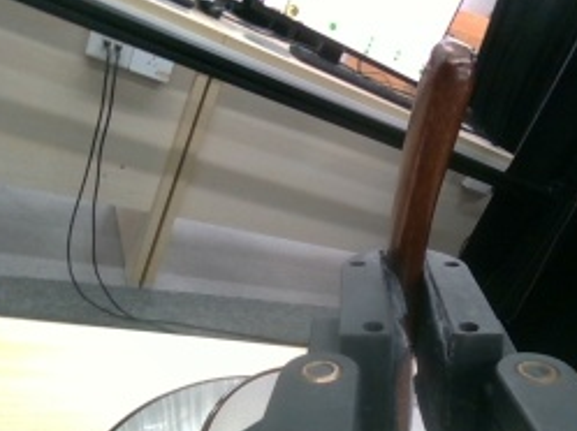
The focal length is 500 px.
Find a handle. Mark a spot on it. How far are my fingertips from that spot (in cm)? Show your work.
Where the fingertips would meet: at (395, 295), depth ~ 11.4 cm
Handle: at (427, 158), depth ~ 8.5 cm
Ahead = object depth - fingertip depth = 8.5 - 11.4 = -2.9 cm
Right of the fingertips ~ 0.3 cm
Down from the fingertips ~ -2.5 cm
Straight-line distance = sqrt(ahead**2 + right**2 + down**2) = sqrt((-2.9)**2 + 0.3**2 + (-2.5)**2) = 3.8 cm
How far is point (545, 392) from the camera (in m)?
0.066
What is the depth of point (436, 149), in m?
0.084
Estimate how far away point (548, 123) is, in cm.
126.5
